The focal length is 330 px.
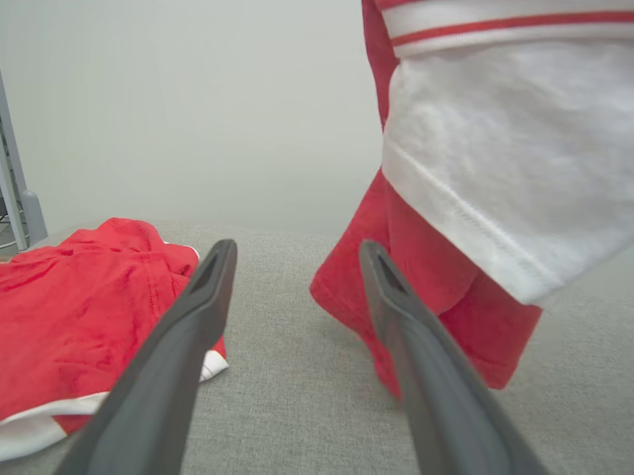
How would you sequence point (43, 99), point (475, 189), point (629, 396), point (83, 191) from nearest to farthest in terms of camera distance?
point (475, 189) → point (629, 396) → point (43, 99) → point (83, 191)

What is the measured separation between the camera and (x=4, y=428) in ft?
0.52

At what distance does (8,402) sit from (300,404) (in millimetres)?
164

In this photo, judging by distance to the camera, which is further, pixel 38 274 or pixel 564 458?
pixel 38 274

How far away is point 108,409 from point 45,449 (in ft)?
0.65

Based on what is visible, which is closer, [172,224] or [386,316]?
[386,316]

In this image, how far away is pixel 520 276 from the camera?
0.448 ft

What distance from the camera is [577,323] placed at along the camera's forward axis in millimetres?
336

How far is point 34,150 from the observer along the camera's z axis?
720 millimetres

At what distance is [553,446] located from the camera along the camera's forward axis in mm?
215

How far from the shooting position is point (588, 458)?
8.31 inches

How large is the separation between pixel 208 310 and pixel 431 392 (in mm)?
51

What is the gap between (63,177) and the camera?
74.9 cm

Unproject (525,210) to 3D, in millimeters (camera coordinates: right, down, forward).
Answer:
(85, -11, 133)

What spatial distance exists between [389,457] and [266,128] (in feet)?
2.05

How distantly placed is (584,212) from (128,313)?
0.29 m

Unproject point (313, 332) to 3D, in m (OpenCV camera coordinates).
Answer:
(-0.003, 0.081, 0.282)

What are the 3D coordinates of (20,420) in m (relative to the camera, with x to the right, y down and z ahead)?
(-0.157, 0.098, 0.163)

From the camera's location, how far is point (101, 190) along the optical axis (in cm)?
76.0

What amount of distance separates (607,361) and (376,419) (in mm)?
231

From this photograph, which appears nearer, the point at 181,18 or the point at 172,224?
the point at 172,224

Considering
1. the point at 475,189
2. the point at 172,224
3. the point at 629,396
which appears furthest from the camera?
the point at 172,224

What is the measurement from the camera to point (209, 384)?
0.23m
